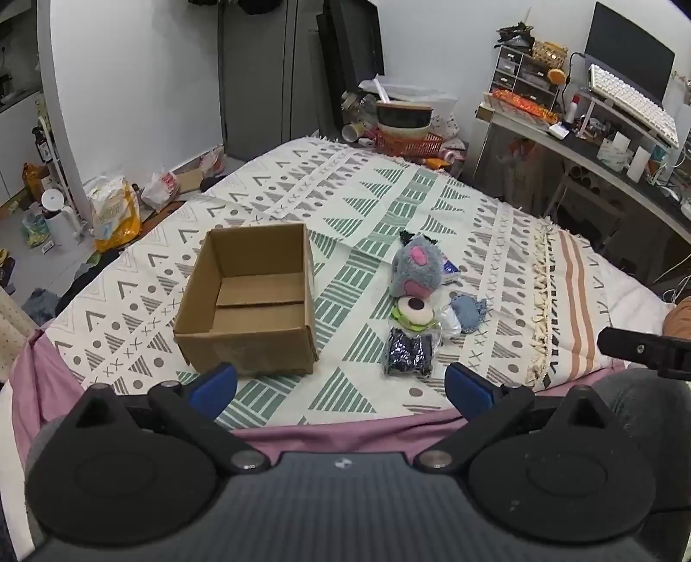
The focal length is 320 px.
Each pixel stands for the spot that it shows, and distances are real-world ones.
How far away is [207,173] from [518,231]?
4.899ft

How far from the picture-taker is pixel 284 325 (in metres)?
0.445

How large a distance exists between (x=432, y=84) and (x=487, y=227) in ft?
2.419

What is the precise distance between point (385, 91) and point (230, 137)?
1186mm

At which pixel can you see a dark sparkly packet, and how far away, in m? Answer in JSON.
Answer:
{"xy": [408, 352], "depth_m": 0.397}

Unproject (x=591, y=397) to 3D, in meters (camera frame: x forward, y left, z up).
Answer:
(0.070, -0.074, -0.032)

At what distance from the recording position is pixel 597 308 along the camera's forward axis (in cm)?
49.3

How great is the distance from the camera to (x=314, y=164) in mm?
768

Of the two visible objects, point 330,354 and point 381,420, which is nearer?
point 381,420

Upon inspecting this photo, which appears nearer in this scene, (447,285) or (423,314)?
(423,314)

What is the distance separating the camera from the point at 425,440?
345mm

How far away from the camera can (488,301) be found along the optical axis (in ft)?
1.645

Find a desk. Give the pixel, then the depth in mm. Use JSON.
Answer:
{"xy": [566, 145], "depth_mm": 575}

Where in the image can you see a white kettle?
(58,218)

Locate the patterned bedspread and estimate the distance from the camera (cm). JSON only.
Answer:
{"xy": [346, 195], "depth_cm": 68.4}

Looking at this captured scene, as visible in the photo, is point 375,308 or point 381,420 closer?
point 381,420

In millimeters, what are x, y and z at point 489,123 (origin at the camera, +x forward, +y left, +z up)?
(655, -360, 404)

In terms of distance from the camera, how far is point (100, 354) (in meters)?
0.387

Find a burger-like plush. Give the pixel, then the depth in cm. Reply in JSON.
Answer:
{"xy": [413, 314], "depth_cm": 44.3}

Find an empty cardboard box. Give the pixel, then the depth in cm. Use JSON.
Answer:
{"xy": [248, 298], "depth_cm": 47.3}

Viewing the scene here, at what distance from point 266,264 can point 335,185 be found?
1.005 feet

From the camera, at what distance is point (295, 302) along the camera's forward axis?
1.545 ft

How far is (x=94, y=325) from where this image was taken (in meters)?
0.415
